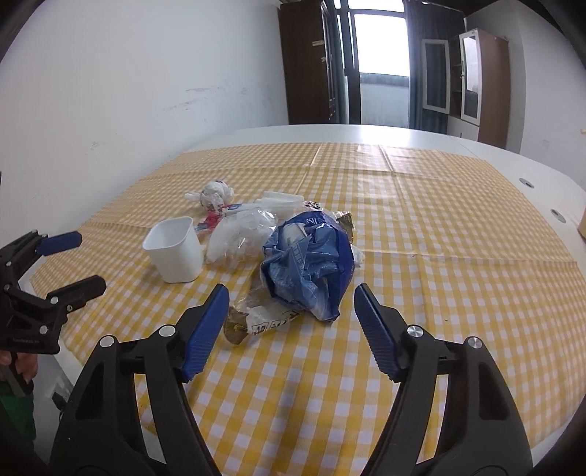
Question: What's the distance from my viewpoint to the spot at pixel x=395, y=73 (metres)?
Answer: approximately 2.442 metres

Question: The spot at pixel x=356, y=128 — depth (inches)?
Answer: approximately 33.9 inches

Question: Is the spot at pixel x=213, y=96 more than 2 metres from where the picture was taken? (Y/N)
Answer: N

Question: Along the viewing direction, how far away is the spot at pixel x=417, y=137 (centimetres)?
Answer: approximately 74.6 centimetres

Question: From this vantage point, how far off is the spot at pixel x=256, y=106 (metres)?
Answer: approximately 1.510 metres

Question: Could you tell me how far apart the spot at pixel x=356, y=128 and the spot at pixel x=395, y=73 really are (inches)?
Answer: approximately 109.9 inches

